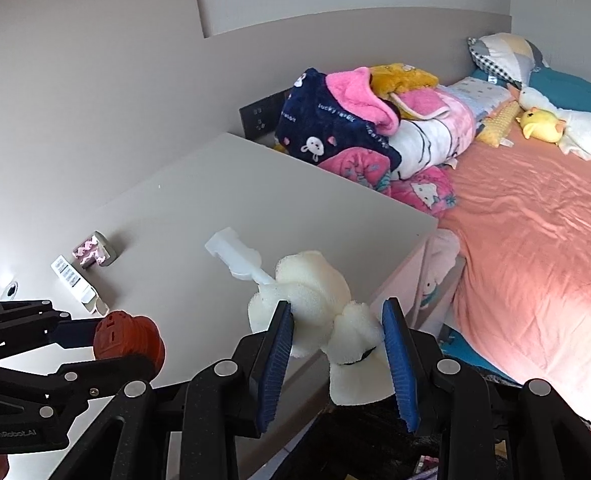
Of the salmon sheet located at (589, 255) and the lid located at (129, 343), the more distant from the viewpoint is the salmon sheet.
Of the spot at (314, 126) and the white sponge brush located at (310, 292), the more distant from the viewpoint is the spot at (314, 126).
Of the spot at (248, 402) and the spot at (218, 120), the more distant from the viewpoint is the spot at (218, 120).
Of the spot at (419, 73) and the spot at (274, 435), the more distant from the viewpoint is the spot at (419, 73).
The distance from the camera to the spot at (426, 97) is 73.6 cm.
